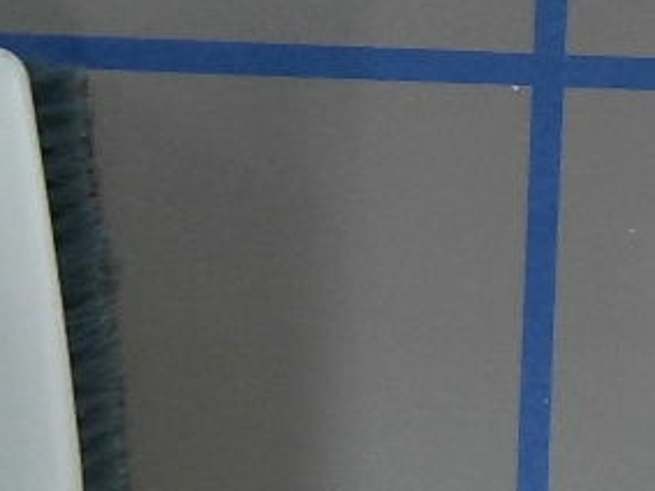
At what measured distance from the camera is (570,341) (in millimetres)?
330

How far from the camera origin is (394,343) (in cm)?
33.6

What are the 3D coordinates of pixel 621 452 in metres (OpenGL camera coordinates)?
(0.093, -0.066, -0.328)

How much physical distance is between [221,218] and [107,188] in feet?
0.119

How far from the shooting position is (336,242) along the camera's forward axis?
338 mm

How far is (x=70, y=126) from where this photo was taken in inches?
13.57

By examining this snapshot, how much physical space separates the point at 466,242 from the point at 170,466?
0.117 m

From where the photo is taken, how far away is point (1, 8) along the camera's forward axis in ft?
1.146

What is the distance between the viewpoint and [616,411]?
0.328 m

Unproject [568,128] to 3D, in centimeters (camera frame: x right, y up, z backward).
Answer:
(7.5, 3.7, -33.0)

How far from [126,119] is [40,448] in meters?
0.105

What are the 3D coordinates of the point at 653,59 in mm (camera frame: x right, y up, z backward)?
(101, 58, -326)

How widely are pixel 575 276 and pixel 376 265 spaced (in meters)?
0.063

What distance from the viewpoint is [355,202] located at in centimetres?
33.7

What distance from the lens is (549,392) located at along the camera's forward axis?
1.085ft

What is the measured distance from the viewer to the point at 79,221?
0.345 meters

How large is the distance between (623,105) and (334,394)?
12.8cm

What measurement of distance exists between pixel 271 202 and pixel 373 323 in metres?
0.049
